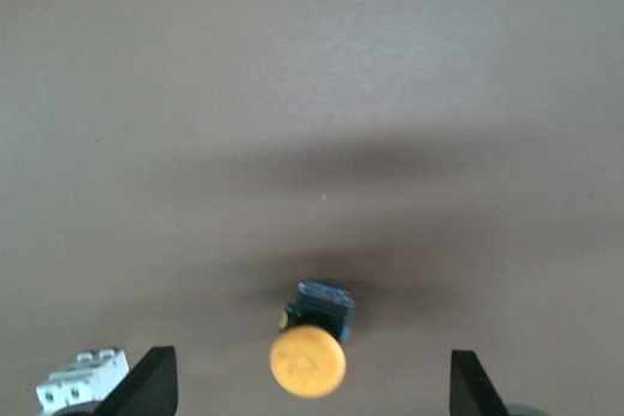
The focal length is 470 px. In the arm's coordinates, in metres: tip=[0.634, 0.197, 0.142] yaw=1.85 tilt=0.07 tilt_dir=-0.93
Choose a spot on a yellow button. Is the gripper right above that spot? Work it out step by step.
Yellow button: pixel (306, 356)
Where the gripper would land: (345, 250)
Offset right in the image ≈ -0.015 m
Offset up in the image ≈ -0.035 m
Image right, in the arm's axes = (cos(yaw), sin(yaw)) = (cos(1.85), sin(1.85)) = (-0.276, 0.961)
Image up, in the arm's axes = (-sin(yaw), cos(yaw)) = (-0.961, -0.276)
Move = offset right × image right + offset up × image up = -0.015 × (-0.276, 0.961) + (-0.035) × (-0.961, -0.276) = (0.038, -0.005) m
Target = tip + move = (0.634, 0.197) + (0.038, -0.005) = (0.672, 0.192) m
Distance to move = √(0.038² + (-0.005)²) = 0.038 m
Lined up (within 0.02 m)? 0.038 ≥ 0.02, so no
